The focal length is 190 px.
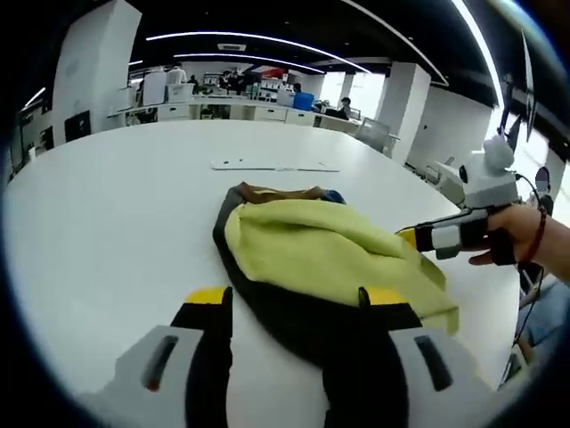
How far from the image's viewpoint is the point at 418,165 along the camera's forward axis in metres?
4.104

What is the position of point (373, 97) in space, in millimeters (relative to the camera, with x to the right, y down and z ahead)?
(2390, -3372, 4545)

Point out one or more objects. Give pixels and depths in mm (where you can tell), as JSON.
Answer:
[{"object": "large white round table", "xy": [107, 223]}, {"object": "white strip", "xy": [275, 166], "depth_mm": 387}]

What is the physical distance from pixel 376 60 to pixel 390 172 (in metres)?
5.316

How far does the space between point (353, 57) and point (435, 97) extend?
2.652 m

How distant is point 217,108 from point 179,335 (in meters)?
4.756

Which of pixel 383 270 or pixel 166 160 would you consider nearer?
pixel 383 270

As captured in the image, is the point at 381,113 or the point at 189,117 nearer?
the point at 189,117

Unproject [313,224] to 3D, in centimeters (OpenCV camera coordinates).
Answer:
(1.8, 1.2, 16.7)

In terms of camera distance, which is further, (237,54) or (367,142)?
(237,54)

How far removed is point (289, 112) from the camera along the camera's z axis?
2087 millimetres

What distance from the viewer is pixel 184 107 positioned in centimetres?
150.6

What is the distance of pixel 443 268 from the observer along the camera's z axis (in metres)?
0.214

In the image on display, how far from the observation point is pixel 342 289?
12.5cm

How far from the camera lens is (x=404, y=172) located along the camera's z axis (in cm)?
63.6

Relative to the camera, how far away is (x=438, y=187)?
5.654 feet

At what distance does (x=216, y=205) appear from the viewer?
24.1cm

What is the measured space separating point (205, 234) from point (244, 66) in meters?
7.115
